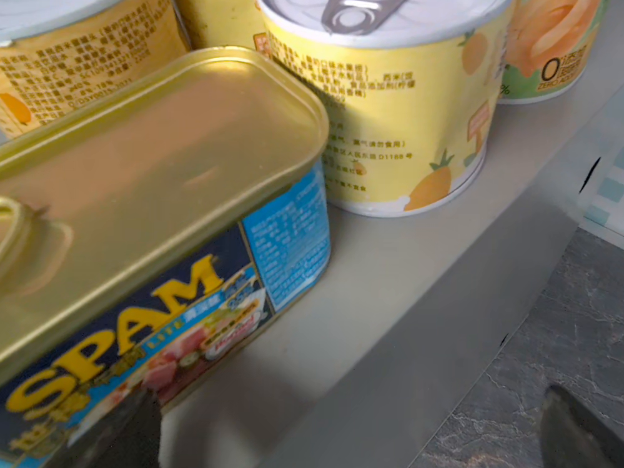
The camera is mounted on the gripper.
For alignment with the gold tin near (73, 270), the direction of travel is left.
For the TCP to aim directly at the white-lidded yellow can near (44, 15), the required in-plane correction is 84 millimeters left and 72 millimeters up.
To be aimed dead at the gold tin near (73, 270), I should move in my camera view up.
